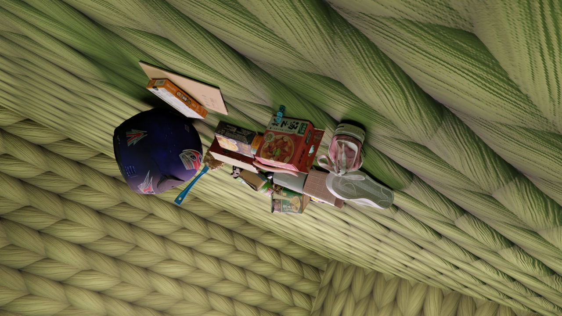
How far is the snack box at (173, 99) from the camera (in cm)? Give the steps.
Edge pixels: (150, 79), (204, 118)
Physical size ~ 17.3 cm
Size in the image = sqrt((204 - 150)**2 + (118 - 79)**2) = 67 px
Focal length ~ 400 px
Distance from the camera = focal length * physical size / size in the image = 400 * 17.3 / 67 = 103.3 cm
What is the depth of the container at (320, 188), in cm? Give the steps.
Edge pixels: (303, 186), (344, 201)
Physical size ~ 13.1 cm
Size in the image = sqrt((344 - 303)**2 + (201 - 186)**2) = 44 px
Distance from the camera = focal length * physical size / size in the image = 400 * 13.1 / 44 = 119.1 cm
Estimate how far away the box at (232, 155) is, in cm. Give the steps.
Edge pixels: (210, 145), (258, 172)
Physical size ~ 17.7 cm
Size in the image = sqrt((258 - 210)**2 + (172 - 145)**2) = 55 px
Distance from the camera = focal length * physical size / size in the image = 400 * 17.7 / 55 = 128.7 cm
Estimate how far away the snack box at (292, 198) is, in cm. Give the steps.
Edge pixels: (271, 198), (309, 198)
Physical size ~ 12.8 cm
Size in the image = 309 - 271 = 38 px
Distance from the camera = focal length * physical size / size in the image = 400 * 12.8 / 38 = 134.7 cm
